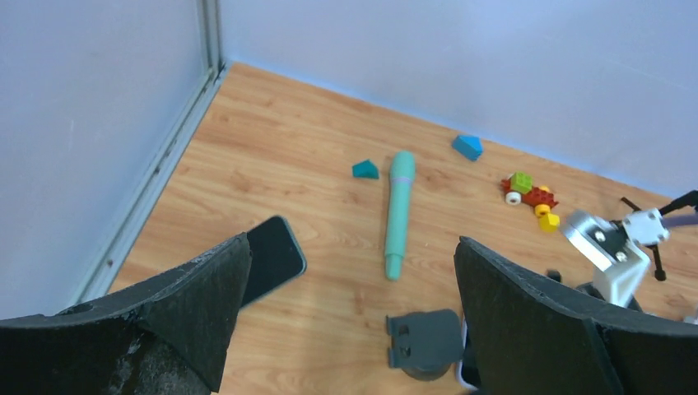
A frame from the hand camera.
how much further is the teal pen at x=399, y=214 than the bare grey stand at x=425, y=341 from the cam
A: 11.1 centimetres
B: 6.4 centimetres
A
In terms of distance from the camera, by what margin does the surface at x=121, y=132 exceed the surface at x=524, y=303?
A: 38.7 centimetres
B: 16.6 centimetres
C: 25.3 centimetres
A
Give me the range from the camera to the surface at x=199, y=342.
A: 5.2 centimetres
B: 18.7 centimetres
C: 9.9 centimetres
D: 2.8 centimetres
C
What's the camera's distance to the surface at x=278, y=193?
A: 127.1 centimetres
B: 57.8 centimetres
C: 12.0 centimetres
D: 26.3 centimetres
B
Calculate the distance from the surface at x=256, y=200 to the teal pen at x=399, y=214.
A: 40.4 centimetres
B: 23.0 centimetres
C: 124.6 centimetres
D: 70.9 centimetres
B
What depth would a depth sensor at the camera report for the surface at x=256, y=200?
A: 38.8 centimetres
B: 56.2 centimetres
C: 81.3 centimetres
B
